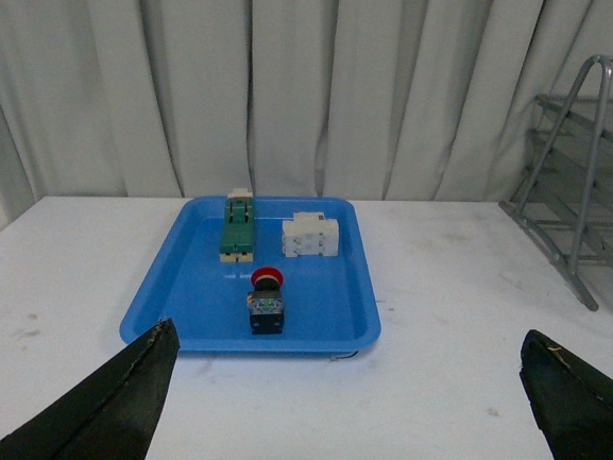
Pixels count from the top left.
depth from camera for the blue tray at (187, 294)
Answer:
51.7 cm.
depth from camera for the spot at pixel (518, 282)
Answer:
55.2 cm.
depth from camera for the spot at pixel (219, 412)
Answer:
37.6 cm.
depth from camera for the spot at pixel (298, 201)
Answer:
66.9 cm.
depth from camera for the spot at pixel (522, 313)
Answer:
49.9 cm.
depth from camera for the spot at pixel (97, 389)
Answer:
7.3 cm.
